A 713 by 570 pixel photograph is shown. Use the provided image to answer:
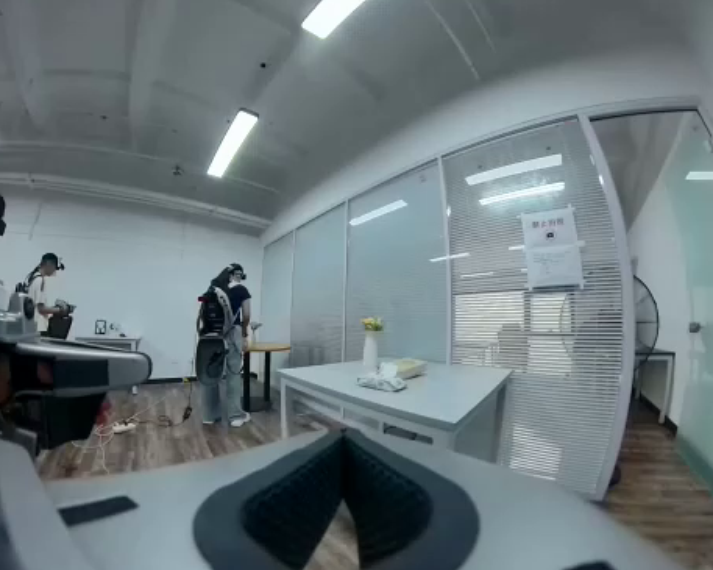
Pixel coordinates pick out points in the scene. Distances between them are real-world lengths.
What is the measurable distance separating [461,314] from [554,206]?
3.114 feet

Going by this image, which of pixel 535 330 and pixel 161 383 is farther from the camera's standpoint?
pixel 161 383

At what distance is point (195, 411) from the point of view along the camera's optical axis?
2.104 meters

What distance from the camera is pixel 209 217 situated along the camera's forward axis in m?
3.877

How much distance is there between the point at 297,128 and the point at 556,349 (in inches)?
151.01

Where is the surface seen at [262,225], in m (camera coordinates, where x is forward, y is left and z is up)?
(4.207, 1.734, 1.138)

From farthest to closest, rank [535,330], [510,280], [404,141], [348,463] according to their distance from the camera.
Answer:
[404,141], [510,280], [535,330], [348,463]

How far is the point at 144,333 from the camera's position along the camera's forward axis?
9.275 ft

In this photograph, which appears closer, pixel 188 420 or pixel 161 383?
pixel 188 420

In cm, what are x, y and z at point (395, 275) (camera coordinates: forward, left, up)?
(205.0, -34.0, 8.4)

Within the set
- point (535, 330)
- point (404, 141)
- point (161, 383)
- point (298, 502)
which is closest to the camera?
point (298, 502)

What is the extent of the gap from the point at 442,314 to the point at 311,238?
2090 mm

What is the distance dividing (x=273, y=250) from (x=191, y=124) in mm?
2324

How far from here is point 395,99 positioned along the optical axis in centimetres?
237.2

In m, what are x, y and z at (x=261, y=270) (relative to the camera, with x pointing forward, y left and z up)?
(4.300, 1.806, 0.293)

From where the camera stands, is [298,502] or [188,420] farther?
[188,420]

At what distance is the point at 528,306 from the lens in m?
1.289

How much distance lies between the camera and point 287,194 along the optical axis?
3.876 metres

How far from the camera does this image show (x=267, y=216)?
434.5 centimetres

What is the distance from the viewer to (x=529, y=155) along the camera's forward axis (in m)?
1.374

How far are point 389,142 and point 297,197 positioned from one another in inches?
71.05

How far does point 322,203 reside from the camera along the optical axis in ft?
10.094

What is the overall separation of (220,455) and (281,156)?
405.9cm
